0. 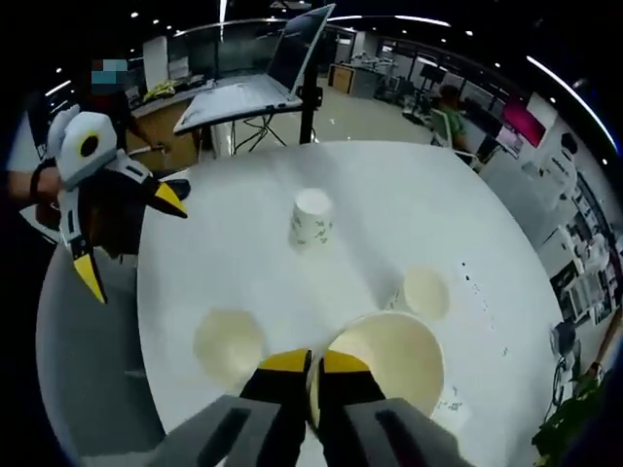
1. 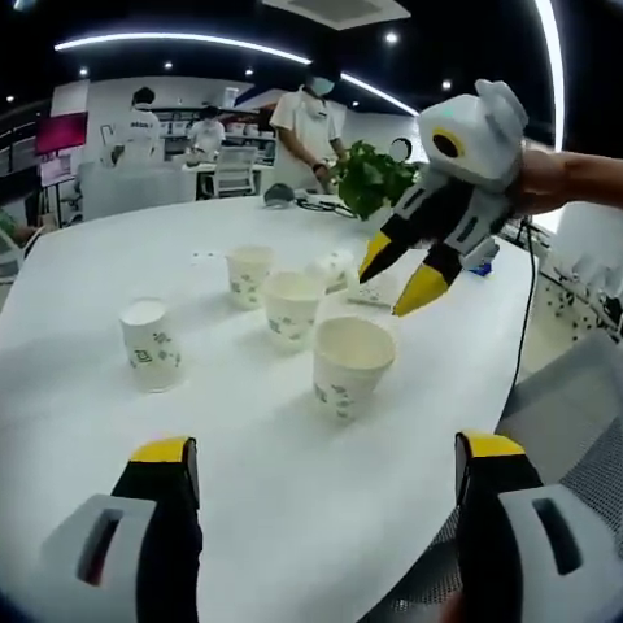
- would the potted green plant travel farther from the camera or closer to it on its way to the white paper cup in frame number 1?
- closer
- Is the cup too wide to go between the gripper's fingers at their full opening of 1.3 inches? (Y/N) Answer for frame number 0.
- Y
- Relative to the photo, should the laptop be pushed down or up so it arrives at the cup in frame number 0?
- down
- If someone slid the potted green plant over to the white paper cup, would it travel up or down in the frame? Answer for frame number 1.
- down
